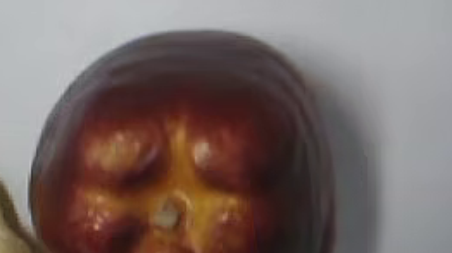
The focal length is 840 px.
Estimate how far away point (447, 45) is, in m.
0.214
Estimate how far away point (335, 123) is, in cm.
22.2
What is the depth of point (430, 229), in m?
0.221
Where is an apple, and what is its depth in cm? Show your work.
Location: (183, 183)
Opposite edges: (49, 248), (316, 115)
Size in the image = sqrt((316 - 49)**2 + (248 - 115)**2) = 298 px
True size ~ 6.1 cm
Depth = focal length * true size / size in the image = 840 * 6.1 / 298 = 17.2 cm
